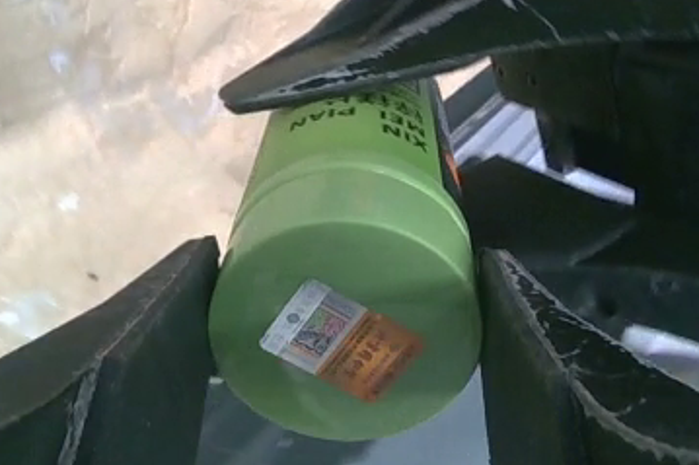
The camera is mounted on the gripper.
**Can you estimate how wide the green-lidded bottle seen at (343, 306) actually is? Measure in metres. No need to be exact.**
0.05 metres

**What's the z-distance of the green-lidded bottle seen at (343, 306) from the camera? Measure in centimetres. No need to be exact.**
13 centimetres

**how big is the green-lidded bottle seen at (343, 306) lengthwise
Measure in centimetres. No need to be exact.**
7 centimetres

